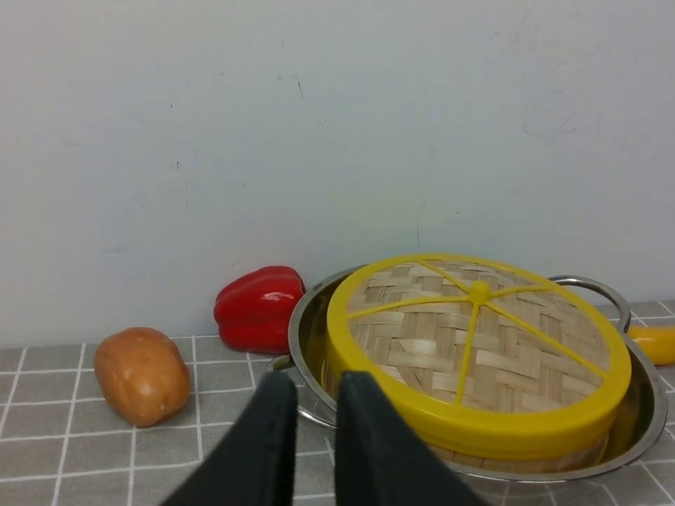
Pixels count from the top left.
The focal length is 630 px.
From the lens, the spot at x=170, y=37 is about 483 mm away.
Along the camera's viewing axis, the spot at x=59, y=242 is 535 mm out.
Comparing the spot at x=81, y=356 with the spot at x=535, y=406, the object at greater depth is the spot at x=81, y=356.
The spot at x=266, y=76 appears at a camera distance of 516 mm.
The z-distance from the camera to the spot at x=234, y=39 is 496 mm.
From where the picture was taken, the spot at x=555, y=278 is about 604 mm away.
